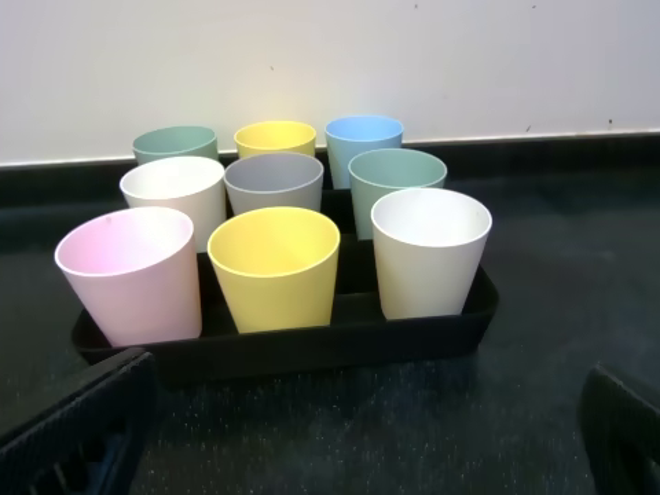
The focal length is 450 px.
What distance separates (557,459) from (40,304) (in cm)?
37.6

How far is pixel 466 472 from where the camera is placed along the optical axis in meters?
0.226

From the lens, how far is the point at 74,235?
0.269m

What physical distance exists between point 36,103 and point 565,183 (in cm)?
57.2

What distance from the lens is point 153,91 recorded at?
1.440ft

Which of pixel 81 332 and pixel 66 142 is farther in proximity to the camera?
pixel 66 142

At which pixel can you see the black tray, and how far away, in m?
[286,349], 0.268 m

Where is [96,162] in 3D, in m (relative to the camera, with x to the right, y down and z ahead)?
(-0.244, -0.089, 0.474)

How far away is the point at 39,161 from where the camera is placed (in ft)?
1.554

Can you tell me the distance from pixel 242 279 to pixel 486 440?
0.159 metres

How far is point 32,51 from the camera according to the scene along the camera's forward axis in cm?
41.6

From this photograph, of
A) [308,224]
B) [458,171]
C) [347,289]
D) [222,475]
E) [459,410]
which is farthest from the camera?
[458,171]

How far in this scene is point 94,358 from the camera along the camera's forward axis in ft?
0.852

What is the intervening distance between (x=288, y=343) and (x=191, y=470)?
3.25 inches

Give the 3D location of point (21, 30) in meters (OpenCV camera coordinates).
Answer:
(-0.277, -0.195, 0.407)

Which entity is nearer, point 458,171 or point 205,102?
point 205,102

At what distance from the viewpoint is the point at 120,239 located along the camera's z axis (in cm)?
29.0

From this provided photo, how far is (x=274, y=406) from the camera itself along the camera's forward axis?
26.5 centimetres
